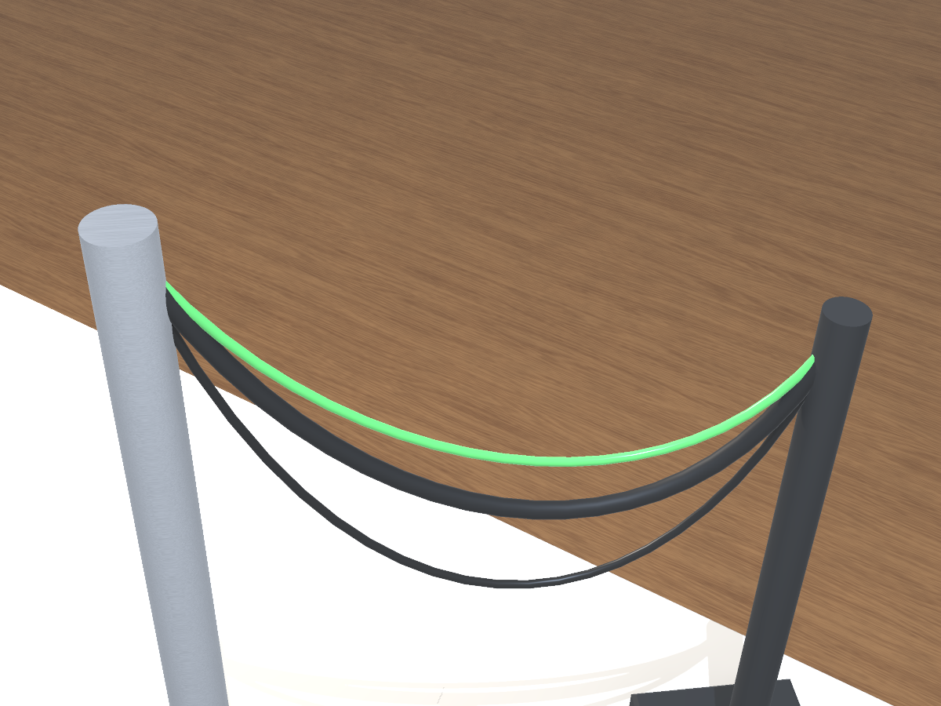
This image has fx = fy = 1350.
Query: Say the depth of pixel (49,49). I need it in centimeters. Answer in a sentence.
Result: Its depth is about 307.8 cm.
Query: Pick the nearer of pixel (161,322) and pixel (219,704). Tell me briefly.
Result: Should be pixel (161,322).
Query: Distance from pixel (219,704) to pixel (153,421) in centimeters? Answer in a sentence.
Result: My estimate is 15.7 cm.
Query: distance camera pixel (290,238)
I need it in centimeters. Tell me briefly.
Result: 250.7 cm or so.
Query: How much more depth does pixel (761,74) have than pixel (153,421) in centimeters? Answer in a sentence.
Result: Pixel (761,74) sits 262.0 cm further back.
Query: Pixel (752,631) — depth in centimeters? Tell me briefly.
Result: 56.9 cm or so.
